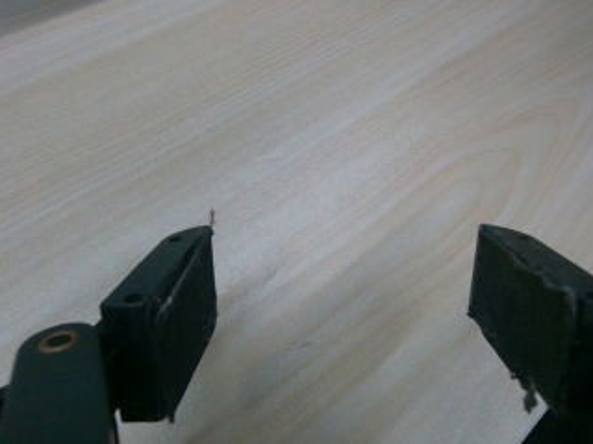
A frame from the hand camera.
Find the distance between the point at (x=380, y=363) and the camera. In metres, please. 0.116 metres.
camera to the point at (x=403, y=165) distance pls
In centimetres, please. About 14.6 centimetres.
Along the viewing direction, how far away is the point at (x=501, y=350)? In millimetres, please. Looks like 84 millimetres.
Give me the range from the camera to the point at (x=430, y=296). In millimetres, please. It's 126 millimetres away.
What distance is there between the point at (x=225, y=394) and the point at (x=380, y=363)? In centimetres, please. Somewhere around 4.5 centimetres.
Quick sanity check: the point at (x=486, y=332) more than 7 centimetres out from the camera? Yes.
